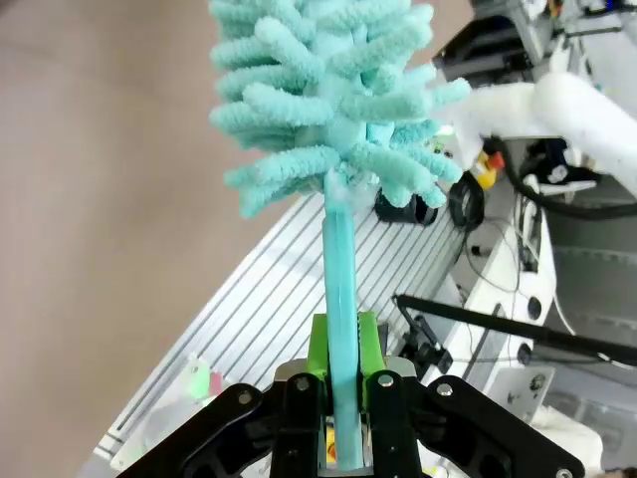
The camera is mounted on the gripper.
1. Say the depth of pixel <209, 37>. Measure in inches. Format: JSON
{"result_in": 13.4}
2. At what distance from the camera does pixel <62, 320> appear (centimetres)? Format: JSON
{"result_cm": 28.2}
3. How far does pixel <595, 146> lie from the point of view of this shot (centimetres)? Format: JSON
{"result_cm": 46.0}
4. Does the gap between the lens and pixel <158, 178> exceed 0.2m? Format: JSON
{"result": true}
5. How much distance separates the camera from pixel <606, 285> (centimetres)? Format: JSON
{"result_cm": 216.8}
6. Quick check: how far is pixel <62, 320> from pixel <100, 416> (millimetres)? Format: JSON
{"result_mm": 115}
